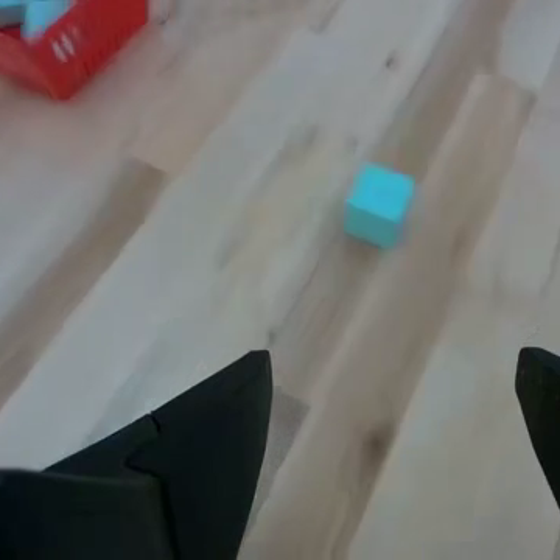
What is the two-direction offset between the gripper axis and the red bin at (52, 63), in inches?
Left: 7.0 inches / up: 3.0 inches.

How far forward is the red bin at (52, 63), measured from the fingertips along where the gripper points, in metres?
~0.210 metres.

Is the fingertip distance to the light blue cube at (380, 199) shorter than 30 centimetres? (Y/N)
Y.

